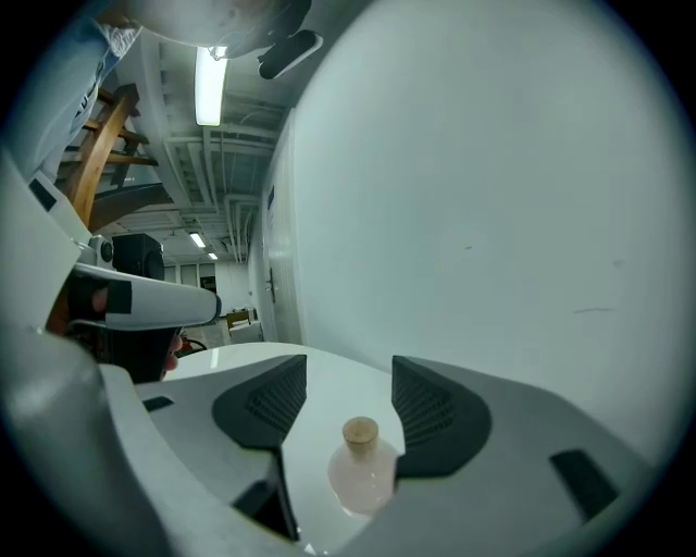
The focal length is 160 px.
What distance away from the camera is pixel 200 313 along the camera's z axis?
0.093 m

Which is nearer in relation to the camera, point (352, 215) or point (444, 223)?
point (444, 223)

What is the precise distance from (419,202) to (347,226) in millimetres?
192

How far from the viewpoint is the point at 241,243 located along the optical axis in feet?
7.908

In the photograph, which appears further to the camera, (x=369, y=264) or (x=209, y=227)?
(x=209, y=227)

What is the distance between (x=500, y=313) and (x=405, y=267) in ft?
0.526

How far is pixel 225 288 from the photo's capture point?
2.705m

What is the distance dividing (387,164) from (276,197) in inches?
34.83

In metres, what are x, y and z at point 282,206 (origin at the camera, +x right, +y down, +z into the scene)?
(-0.363, -0.409, 0.824)

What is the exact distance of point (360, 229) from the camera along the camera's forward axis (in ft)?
1.163

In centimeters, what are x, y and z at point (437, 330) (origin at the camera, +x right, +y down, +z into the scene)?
(13.9, 7.7, 23.5)

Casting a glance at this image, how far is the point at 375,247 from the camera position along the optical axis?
32.5 cm

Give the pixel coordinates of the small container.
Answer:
(360, 474)

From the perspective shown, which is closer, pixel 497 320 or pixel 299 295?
pixel 497 320

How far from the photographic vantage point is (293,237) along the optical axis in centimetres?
71.4

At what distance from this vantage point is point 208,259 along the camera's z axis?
2.541 m

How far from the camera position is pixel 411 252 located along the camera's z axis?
26.1 cm

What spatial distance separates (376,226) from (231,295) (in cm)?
336.3
